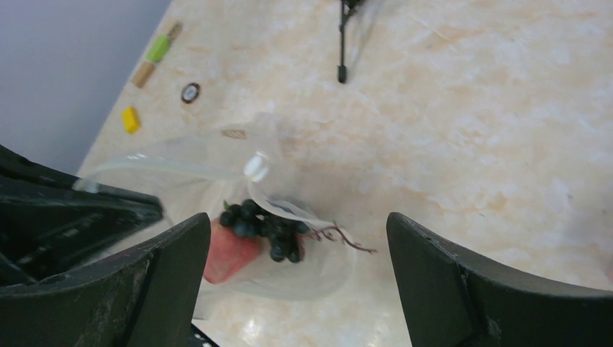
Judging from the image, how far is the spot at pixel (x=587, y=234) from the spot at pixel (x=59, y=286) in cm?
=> 36.0 cm.
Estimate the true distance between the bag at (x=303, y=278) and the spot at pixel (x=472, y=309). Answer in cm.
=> 30.1 cm.
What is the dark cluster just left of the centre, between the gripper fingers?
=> It looks like a bunch of dark grapes.
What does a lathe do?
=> A lathe spins a workpiece so that a cutting tool can shape it.
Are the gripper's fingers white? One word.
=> Black
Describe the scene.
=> Black gripper fingers reach over a pale, speckled surface toward a translucent whitish item that looks like a plastic bag, with a dark grape-like bunch and a rounded reddish-pink object in it. A few small coloured pieces and a dark ring-like object lie at the upper left, and part of a thin black object shows at the top.
